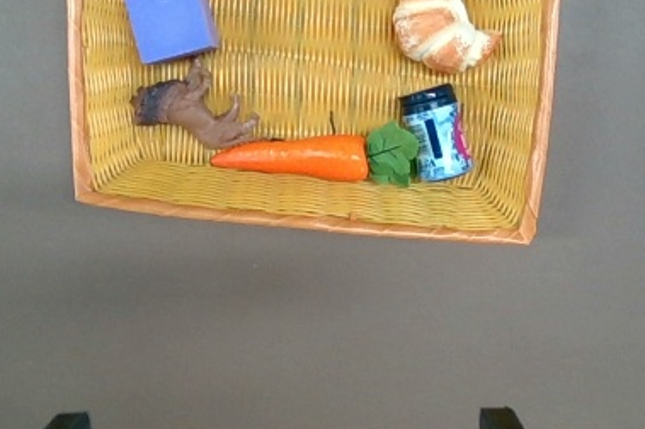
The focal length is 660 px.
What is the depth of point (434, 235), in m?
0.562
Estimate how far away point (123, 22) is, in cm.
59.1
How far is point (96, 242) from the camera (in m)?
0.636
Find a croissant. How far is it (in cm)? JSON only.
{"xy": [436, 33], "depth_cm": 55.0}
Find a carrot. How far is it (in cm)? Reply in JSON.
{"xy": [331, 155], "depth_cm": 58.5}
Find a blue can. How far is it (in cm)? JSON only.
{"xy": [433, 113], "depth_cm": 56.1}
